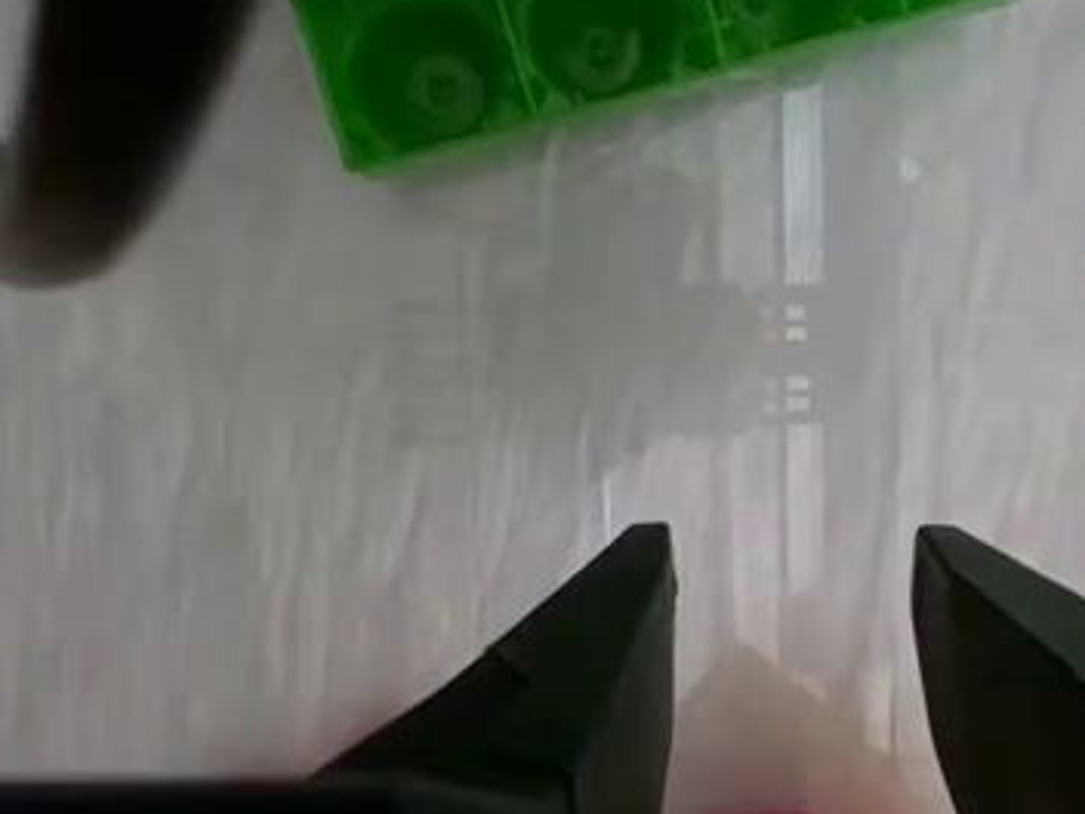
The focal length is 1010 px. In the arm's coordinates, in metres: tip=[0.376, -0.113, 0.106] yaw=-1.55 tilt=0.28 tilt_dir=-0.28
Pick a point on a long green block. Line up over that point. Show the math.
Long green block: pixel (571, 10)
Where the gripper would land: (689, 449)
Gap right in the picture ≈ -0.023 m
Gap up in the picture ≈ 0.078 m
Picture right, in the arm's axes = (cos(yaw), sin(yaw)) = (cos(-1.55), sin(-1.55)) = (0.021, -1.000)
Picture up, in the arm's axes = (-sin(yaw), cos(yaw)) = (1.000, 0.021)
Move = gap right × picture right + gap up × picture up = -0.023 × (0.021, -1.000) + 0.078 × (1.000, 0.021) = (0.078, 0.025) m
Target = tip + move = (0.376, -0.113) + (0.078, 0.025) = (0.454, -0.088) m
Length of the move = √(0.078² + 0.025²) = 0.082 m
Lined up before moving (within 0.02 m)? 0.082 ≥ 0.02, so no
